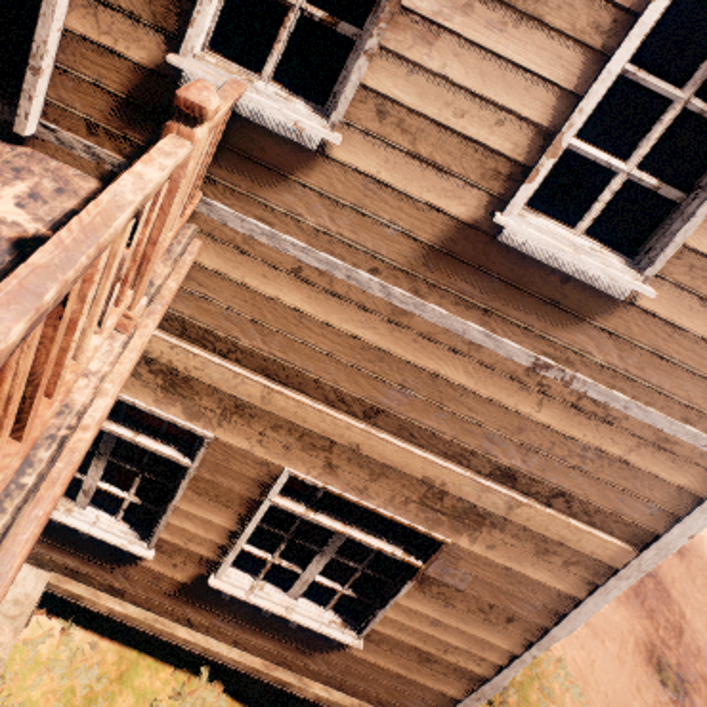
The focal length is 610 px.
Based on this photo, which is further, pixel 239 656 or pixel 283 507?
pixel 239 656

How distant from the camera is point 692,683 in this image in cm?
1089

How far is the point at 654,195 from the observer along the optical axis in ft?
21.7

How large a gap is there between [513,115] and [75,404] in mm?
2618

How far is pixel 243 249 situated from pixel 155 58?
4.02 feet

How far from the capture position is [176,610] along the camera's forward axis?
5.78 meters

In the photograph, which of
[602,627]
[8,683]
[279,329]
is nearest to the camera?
[279,329]

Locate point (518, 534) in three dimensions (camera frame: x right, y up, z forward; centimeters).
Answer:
(118, -130, 504)

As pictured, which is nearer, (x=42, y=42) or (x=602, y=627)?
(x=42, y=42)

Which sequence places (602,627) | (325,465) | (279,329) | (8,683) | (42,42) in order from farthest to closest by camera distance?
(602,627), (8,683), (325,465), (279,329), (42,42)

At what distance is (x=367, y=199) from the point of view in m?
3.54

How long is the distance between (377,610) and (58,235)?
5002 mm

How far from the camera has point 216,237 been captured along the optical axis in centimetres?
367

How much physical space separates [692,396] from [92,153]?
4.02 m

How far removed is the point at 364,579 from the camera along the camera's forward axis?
5.68 metres

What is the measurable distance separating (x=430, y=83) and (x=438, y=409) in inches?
85.9

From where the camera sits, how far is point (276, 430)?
14.9 ft

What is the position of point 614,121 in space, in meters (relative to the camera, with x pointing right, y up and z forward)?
(3.21, 2.97, 7.94)

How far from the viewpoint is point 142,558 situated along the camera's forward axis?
5409mm

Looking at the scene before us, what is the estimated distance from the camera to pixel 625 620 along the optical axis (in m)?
11.2

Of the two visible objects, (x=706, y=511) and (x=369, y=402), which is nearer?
(x=369, y=402)

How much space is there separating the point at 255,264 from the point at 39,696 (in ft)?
14.8

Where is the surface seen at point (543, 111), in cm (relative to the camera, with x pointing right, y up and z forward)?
(98, 129, 326)
